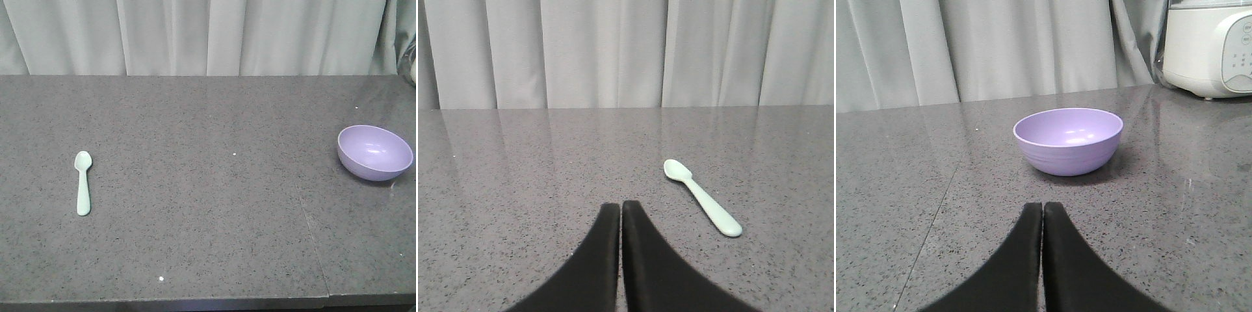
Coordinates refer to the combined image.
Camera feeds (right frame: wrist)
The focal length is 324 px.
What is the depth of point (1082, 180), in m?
0.383
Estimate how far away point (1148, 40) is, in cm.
77.7
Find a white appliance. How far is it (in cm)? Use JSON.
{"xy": [1209, 49], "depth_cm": 56.8}
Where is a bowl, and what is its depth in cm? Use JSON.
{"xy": [1069, 139], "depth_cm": 44.9}
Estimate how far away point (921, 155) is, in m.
0.496
